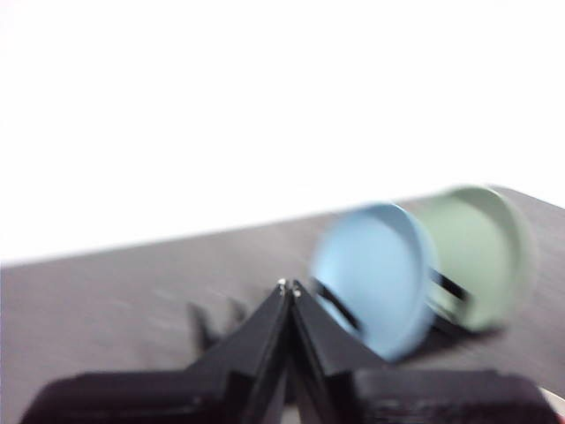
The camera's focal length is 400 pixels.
What is the distance between the camera and the blue plate near <375, 274>? Round it. Reply in plain English. Answer: Around 51 centimetres.
Depth to pixel <23, 252>, please. Round it. Reply in plain English. Answer: Maybe 73 centimetres.
How far off is pixel <382, 258> from whoever took this picture? Round it. Reply in plain English. Answer: The depth is 51 centimetres.
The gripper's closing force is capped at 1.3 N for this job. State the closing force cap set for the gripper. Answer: The gripper's closing force is capped at 1.3 N.
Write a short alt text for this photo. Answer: Blue and green plates stand upright on a dark surface beyond a black gripper.
For this photo, is pixel <367, 382> or pixel <344, 37> closer to the camera? Reply in plain English. Answer: Pixel <367, 382> sits closer.
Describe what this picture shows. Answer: A blurry view past a dark gripper shows a pale blue plate and a pale green plate standing on edge with black supports on a dark grey surface, with a bright white background above.
